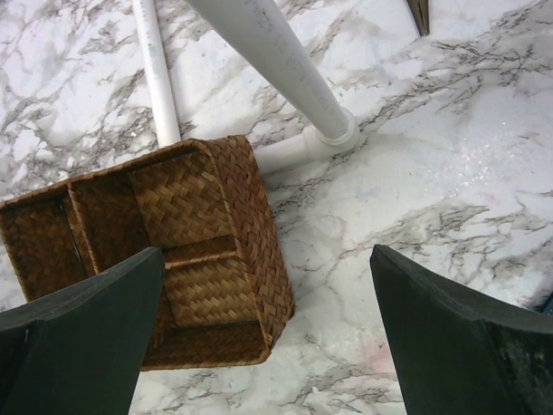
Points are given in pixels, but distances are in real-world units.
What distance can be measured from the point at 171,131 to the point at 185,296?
0.18 metres

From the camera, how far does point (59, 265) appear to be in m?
0.41

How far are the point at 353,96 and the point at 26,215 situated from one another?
366 millimetres

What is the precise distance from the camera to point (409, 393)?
0.350 feet

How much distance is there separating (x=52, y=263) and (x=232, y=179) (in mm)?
262

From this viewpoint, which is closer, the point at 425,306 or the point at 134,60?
the point at 425,306

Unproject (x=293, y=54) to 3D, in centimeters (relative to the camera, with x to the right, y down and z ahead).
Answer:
(0.8, -7.0, 16.2)

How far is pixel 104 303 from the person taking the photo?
0.325 feet

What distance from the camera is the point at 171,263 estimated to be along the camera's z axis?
0.996ft

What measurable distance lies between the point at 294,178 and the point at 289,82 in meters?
0.18

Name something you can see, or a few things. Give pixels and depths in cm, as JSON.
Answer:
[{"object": "tray", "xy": [265, 254], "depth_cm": 31.0}]

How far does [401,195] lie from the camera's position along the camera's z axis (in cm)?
32.4

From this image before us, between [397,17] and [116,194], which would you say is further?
[116,194]

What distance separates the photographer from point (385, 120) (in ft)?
1.08

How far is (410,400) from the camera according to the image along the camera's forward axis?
0.11m

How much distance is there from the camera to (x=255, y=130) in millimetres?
379

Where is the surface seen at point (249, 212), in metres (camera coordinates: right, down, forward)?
(-0.023, 0.004, 0.298)

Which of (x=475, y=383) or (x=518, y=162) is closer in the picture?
(x=475, y=383)
